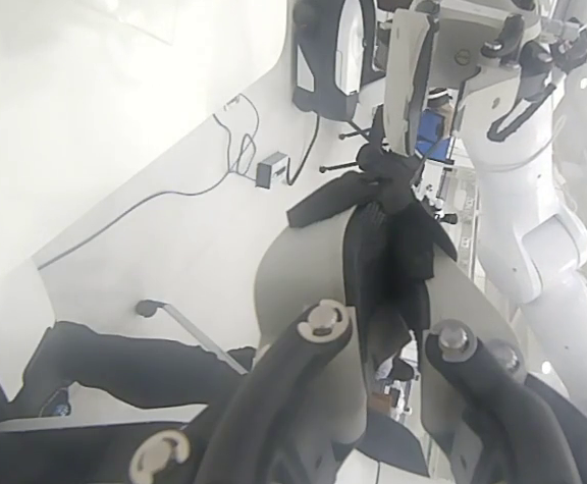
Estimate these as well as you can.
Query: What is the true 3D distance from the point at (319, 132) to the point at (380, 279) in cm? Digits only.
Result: 302.0
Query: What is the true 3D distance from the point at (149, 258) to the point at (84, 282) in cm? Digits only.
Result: 28.1
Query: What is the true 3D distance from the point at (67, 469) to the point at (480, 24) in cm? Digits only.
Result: 72.6
